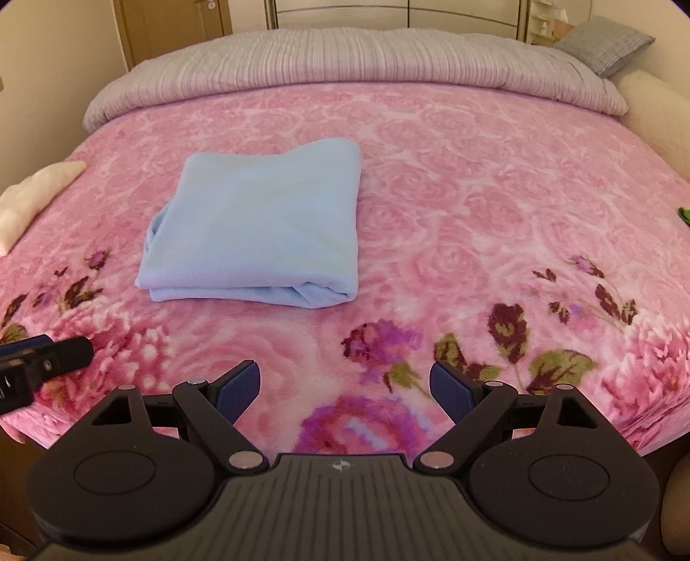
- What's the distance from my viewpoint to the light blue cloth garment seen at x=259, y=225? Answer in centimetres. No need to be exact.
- Close to 30 cm.
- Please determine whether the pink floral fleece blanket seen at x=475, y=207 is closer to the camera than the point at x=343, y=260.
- No.
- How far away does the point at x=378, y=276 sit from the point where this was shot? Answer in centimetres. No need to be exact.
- The camera is 30 cm from the point at x=378, y=276.
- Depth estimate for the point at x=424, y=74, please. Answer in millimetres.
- It's 761 mm away.
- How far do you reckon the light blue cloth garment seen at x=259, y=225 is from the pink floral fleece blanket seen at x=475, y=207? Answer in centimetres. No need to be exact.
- That's roughly 27 cm.
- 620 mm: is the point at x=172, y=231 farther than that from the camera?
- No.
